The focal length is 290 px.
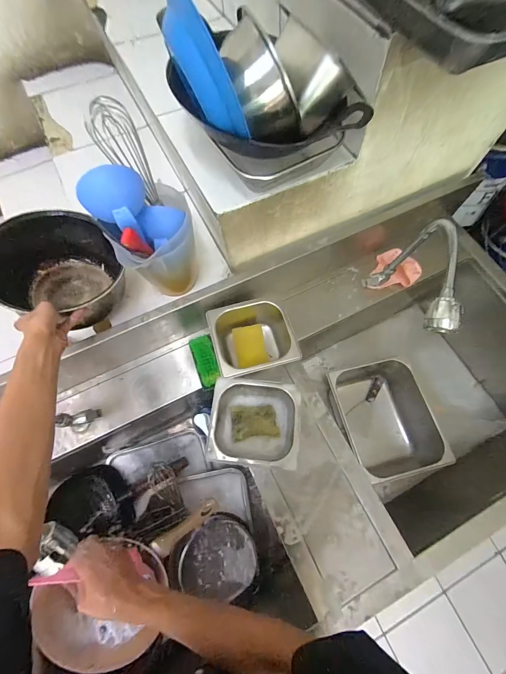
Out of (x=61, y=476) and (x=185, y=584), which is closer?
(x=185, y=584)

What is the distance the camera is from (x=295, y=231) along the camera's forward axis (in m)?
0.653

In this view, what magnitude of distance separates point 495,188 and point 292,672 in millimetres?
1675

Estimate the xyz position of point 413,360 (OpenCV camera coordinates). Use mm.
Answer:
(702, 101, 1245)

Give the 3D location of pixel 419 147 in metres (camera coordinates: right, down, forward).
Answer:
(0.359, -0.410, 0.615)

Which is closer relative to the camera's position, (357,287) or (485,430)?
(357,287)

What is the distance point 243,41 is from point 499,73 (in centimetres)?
48.7

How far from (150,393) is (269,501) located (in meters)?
0.370

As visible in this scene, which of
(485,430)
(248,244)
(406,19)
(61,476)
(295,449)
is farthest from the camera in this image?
(485,430)

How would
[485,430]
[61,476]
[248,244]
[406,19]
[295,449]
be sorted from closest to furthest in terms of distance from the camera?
[406,19], [295,449], [248,244], [61,476], [485,430]

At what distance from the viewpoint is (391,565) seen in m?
0.567

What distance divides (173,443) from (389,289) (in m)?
0.804

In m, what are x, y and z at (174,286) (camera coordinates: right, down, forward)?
(-0.167, -0.108, 0.607)

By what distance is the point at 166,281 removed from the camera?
58.0 centimetres

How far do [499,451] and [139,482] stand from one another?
122.8cm

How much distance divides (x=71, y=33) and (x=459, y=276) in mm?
1557

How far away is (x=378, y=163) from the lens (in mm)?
598

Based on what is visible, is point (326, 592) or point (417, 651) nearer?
point (326, 592)

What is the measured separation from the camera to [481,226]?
1.352m

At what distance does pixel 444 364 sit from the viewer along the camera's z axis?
111.0cm

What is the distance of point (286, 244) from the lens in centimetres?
67.4

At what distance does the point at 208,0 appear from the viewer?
0.746 metres

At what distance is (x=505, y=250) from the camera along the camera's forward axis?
1320 millimetres
